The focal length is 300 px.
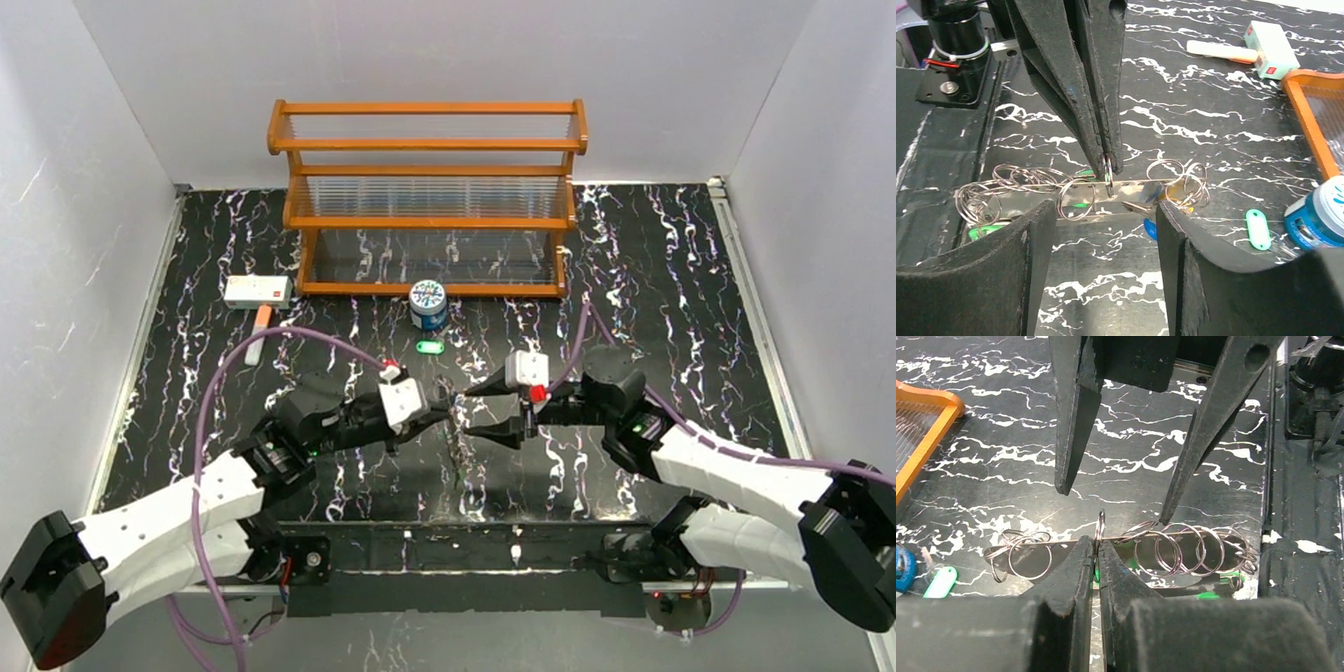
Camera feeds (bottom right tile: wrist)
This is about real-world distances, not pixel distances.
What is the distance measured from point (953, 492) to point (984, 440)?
0.086 m

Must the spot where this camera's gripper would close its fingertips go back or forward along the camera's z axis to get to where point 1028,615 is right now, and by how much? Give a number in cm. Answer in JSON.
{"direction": "back", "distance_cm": 11.6}

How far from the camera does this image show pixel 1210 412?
12.5cm

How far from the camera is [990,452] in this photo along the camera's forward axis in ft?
1.293

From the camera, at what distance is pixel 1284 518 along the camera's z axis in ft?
1.035

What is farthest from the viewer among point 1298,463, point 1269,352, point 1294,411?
point 1294,411

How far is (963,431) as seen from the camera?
42.1 centimetres

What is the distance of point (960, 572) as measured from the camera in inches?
12.38

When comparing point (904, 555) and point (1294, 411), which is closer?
point (904, 555)

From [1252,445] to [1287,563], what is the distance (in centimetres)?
14.0

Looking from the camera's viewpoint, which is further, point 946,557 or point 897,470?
point 897,470

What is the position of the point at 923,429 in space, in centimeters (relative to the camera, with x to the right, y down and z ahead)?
(-28.0, -10.6, 41.1)

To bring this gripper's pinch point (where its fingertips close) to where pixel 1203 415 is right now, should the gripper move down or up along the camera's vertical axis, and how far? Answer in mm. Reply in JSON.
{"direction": "up", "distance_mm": 55}

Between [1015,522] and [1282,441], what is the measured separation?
1.052ft

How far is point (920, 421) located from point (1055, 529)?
27.8 centimetres

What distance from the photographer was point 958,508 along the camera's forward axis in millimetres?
355

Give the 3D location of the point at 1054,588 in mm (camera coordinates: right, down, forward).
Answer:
(-18, 23, 80)

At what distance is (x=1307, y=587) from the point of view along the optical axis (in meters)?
0.280

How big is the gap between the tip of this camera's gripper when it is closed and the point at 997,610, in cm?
11.8

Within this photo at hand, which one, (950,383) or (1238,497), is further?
(950,383)

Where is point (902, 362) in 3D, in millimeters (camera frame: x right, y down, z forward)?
(-399, -260, 527)

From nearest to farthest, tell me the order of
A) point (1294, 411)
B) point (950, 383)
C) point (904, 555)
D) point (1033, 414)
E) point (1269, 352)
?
point (1269, 352)
point (904, 555)
point (1294, 411)
point (1033, 414)
point (950, 383)

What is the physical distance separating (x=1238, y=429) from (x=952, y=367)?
472 millimetres

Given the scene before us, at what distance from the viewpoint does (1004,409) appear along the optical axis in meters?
0.433

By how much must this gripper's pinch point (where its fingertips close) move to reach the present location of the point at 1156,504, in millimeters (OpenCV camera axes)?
(51, -19, 184)

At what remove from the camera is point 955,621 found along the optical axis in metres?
0.030

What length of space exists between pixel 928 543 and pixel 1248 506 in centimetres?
35.8
